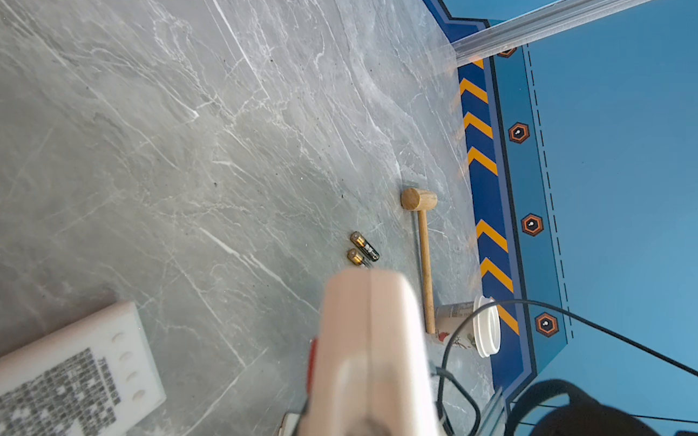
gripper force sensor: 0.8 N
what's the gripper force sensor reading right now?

it's reading 0.8 N.

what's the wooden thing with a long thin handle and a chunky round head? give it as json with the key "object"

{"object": "wooden mallet"}

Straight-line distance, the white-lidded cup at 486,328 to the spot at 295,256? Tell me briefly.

Approximately 29.4 cm.

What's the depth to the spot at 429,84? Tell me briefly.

Looks like 62.5 cm.

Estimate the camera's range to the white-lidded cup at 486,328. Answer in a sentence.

Its depth is about 45.8 cm.

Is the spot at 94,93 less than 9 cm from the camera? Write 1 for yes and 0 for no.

0

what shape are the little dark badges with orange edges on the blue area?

they're hexagons.

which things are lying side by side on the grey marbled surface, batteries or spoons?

two batteries

